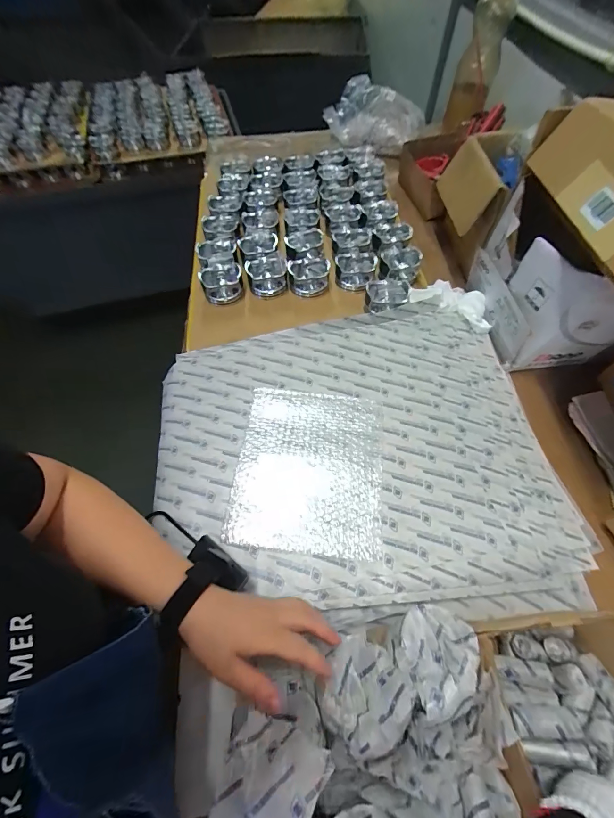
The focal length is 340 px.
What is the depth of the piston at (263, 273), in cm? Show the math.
Edge pixels: (263, 256), (273, 297)
True size ≈ 8.8 cm
Apparent size = √((273 - 263)² + (297 - 256)²) = 42 px
Distance = focal length × true size / apparent size = 340 × 8.8 / 42 = 71.2 cm
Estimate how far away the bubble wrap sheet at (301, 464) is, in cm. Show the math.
Edge pixels: (301, 392), (302, 554)
True size ≈ 23.8 cm
Apparent size = √((302 - 301)² + (554 - 392)²) = 162 px
Distance = focal length × true size / apparent size = 340 × 23.8 / 162 = 50.0 cm
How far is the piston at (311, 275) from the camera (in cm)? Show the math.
Edge pixels: (288, 277), (329, 277)
True size ≈ 8.4 cm
Apparent size = 329 - 288 = 41 px
Distance = focal length × true size / apparent size = 340 × 8.4 / 41 = 69.7 cm
